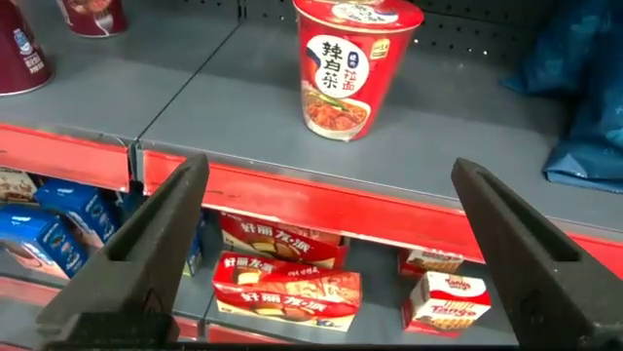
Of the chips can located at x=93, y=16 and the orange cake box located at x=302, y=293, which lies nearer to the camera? chips can
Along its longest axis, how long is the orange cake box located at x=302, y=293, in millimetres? 253
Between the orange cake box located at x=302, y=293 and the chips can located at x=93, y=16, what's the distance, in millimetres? 490
